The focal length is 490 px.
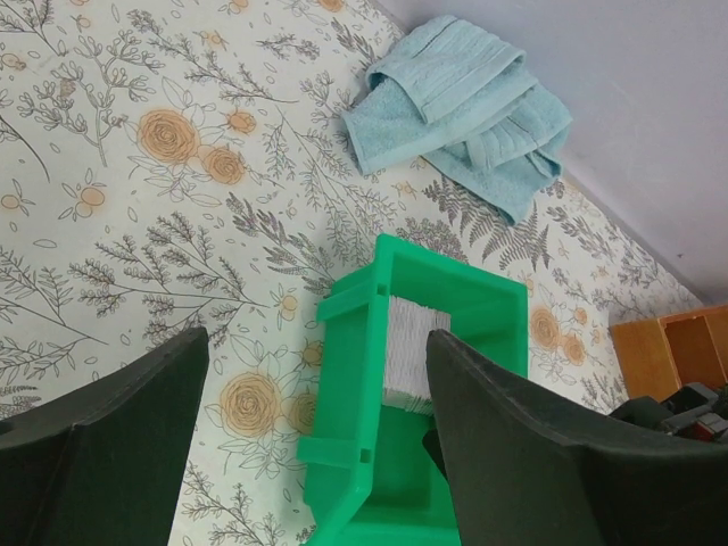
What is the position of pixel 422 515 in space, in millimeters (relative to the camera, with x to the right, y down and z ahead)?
(38, 161, 324)

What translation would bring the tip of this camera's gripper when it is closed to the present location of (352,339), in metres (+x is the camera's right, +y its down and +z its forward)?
(0.006, 0.019, 0.144)

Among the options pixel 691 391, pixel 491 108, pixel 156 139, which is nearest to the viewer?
pixel 691 391

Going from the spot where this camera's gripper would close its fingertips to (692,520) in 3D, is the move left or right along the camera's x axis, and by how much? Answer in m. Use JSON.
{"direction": "right", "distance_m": 0.047}

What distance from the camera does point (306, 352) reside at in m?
0.327

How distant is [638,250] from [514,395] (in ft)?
1.859

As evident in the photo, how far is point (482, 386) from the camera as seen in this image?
4.03 inches

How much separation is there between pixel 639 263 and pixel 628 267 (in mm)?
27

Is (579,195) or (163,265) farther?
(579,195)

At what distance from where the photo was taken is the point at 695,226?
584 mm

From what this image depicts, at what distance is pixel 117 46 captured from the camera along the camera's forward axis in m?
0.311

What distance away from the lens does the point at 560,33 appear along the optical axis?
1.471 ft

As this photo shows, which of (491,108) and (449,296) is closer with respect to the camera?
(449,296)

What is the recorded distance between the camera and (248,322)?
31.0cm

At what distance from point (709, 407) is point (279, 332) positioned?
0.227 meters

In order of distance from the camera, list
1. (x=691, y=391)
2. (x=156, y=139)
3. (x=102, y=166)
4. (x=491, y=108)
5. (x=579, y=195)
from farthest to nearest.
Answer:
(x=579, y=195) > (x=491, y=108) > (x=156, y=139) > (x=102, y=166) > (x=691, y=391)

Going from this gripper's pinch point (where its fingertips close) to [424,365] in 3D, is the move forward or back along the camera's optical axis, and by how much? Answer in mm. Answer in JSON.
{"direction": "forward", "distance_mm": 135}

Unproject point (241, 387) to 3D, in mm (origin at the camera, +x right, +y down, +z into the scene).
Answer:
(-76, 71, 297)

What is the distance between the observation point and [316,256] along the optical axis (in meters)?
0.350

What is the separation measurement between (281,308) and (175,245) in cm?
8.0

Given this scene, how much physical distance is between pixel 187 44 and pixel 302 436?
28.1 centimetres

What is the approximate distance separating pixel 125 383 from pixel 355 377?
0.189m

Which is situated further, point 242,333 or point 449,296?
point 449,296

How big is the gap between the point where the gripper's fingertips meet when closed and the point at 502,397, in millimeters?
67

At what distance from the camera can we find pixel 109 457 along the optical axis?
0.260 ft

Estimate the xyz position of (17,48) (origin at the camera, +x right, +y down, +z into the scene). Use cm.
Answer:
(-20.8, -13.5, 27.6)

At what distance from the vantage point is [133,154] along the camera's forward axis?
0.977 feet
